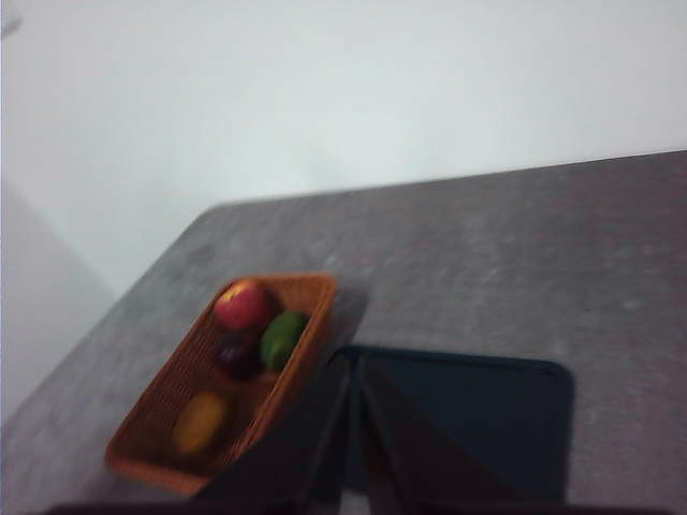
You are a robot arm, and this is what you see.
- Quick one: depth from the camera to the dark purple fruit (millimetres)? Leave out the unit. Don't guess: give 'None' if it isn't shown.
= 574
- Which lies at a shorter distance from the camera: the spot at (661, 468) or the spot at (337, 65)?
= spot at (661, 468)
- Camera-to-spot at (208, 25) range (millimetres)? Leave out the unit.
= 779
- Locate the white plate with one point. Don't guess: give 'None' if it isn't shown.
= None
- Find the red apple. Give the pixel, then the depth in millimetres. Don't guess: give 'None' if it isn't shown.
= (244, 306), 622 mm
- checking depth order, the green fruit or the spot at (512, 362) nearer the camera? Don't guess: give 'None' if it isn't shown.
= spot at (512, 362)
